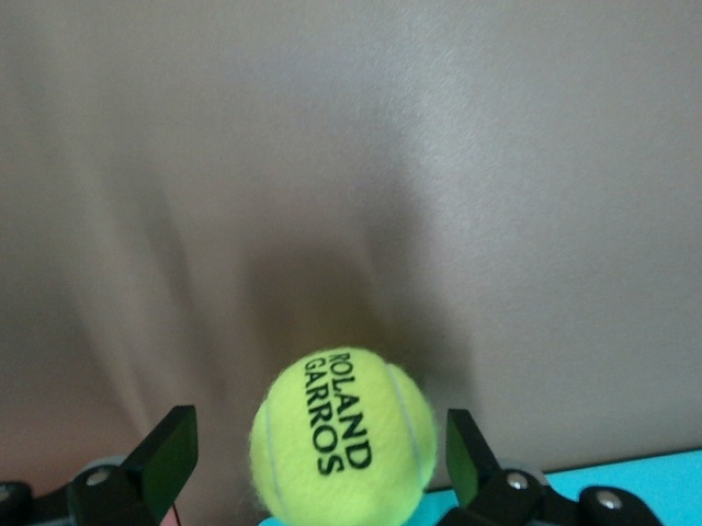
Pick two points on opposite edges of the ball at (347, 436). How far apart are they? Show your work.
Actual span ≈ 6.2 cm
Edge pixels: (250, 436), (436, 436)
Span in the image = 436 - 250 = 186 px
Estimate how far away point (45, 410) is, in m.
0.20
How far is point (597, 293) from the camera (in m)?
0.18
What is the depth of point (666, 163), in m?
0.17
